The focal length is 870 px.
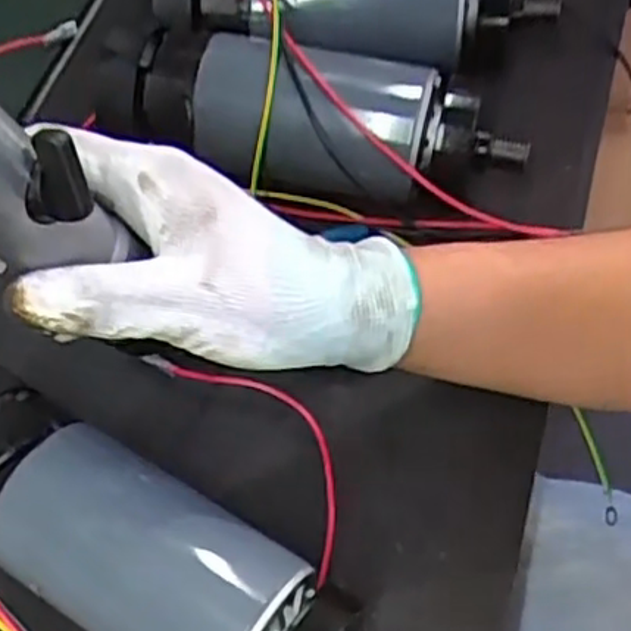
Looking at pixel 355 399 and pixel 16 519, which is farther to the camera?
pixel 355 399

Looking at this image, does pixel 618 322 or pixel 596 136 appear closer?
pixel 618 322

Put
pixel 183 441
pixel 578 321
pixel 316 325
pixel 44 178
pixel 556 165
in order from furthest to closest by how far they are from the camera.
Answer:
pixel 556 165 > pixel 183 441 > pixel 578 321 > pixel 316 325 > pixel 44 178

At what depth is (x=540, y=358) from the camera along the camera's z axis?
1.271 feet

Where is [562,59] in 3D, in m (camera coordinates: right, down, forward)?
(0.150, -0.154, 0.549)

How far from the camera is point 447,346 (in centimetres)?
36.9

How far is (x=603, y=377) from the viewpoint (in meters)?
0.398

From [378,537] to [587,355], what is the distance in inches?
4.95

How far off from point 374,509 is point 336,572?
38 millimetres

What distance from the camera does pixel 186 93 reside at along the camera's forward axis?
481 millimetres

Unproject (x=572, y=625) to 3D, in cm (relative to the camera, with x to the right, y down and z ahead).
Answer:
(15.4, 18.6, 51.3)

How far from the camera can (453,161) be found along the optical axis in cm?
48.0

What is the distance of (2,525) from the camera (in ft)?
1.126

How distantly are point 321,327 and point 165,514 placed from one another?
0.332 ft

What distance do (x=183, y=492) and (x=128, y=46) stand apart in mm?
264

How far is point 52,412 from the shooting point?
1.285 ft

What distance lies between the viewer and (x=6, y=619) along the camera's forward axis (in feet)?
1.144

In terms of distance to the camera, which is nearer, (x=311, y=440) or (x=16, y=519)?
(x=16, y=519)

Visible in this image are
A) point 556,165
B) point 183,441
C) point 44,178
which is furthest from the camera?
point 556,165

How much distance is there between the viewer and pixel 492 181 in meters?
0.524

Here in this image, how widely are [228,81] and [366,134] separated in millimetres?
85

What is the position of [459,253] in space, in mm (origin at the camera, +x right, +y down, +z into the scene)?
(61, -25, 373)

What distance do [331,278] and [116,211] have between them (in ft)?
0.277
